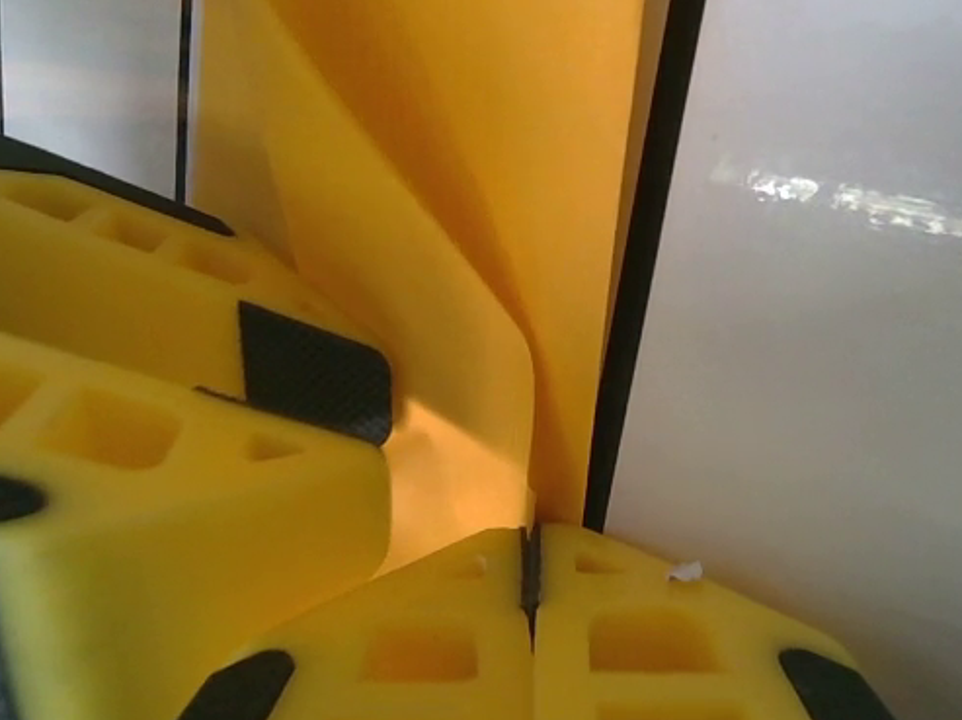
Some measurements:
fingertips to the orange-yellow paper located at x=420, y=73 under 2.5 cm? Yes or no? No
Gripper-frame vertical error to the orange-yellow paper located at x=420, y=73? 5.3 cm up
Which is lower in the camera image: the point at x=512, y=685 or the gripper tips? The point at x=512, y=685
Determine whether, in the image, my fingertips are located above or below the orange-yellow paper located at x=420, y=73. Below
